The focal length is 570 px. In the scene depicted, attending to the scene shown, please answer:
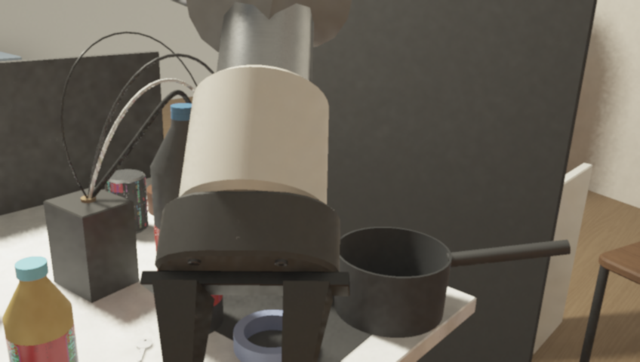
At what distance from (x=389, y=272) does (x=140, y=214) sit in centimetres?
48.4

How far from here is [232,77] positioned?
0.247 metres

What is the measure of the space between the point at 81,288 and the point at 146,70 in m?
0.628

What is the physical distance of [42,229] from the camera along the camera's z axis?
1.096m

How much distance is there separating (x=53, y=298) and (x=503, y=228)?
34.58 inches

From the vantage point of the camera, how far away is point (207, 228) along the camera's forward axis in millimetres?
220

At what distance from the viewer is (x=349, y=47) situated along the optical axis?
132.6cm

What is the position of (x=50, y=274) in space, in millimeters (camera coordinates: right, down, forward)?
(-439, 152, 934)

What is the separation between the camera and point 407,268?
92.9 cm

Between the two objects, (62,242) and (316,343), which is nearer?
(316,343)

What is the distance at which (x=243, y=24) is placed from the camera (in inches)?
10.69

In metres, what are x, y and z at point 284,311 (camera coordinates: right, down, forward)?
(-0.014, 0.051, 0.221)

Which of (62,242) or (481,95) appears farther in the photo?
(481,95)

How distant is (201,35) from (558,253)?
0.680 m

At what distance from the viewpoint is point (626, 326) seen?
216.8cm

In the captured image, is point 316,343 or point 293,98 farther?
point 293,98

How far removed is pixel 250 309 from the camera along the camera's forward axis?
2.789 ft

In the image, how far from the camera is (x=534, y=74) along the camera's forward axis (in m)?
1.062

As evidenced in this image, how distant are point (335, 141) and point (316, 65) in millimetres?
191

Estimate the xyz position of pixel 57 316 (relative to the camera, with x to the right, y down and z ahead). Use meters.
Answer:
(-0.266, 0.137, 0.580)

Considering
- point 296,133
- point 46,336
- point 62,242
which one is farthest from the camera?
point 62,242

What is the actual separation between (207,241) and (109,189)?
0.907 meters

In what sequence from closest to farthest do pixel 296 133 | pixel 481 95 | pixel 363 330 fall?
pixel 296 133 < pixel 363 330 < pixel 481 95
